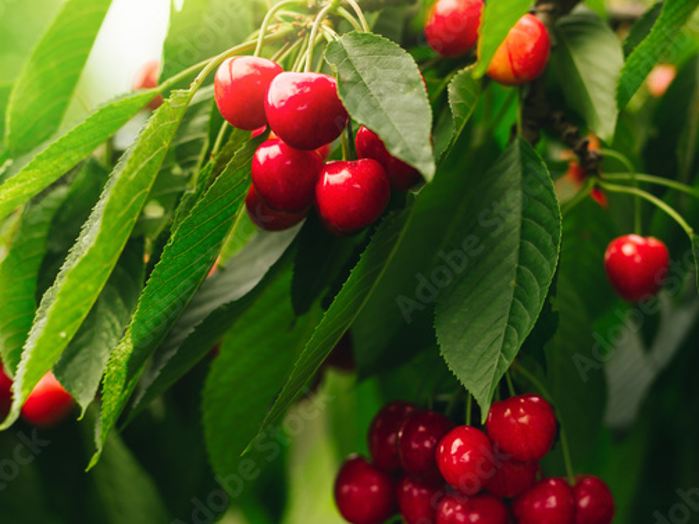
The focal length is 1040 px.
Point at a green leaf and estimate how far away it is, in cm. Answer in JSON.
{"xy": [96, 248], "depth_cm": 26.1}
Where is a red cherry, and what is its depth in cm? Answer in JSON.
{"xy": [305, 109], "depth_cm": 25.8}
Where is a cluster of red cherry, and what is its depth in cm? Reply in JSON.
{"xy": [473, 491], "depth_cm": 29.3}
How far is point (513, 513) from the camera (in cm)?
30.8
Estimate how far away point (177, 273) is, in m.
0.266
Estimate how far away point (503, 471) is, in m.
0.295
